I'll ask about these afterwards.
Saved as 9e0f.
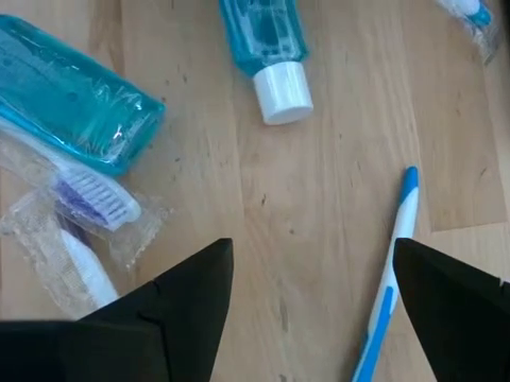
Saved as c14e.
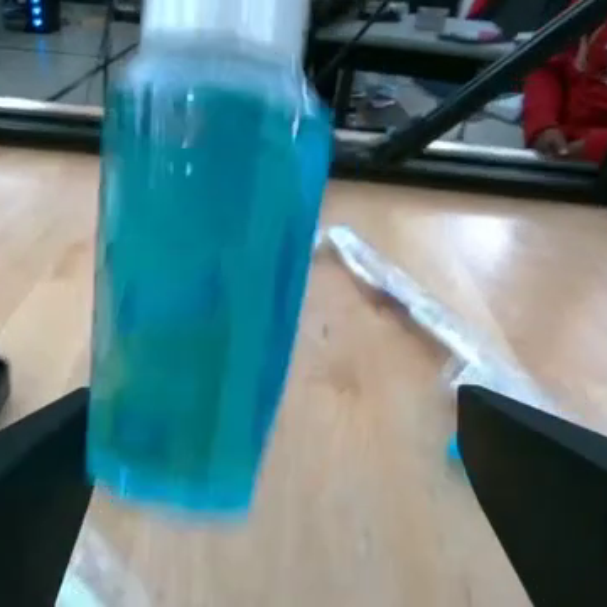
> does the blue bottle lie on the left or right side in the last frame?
left
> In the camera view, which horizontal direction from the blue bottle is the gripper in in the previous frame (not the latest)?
right
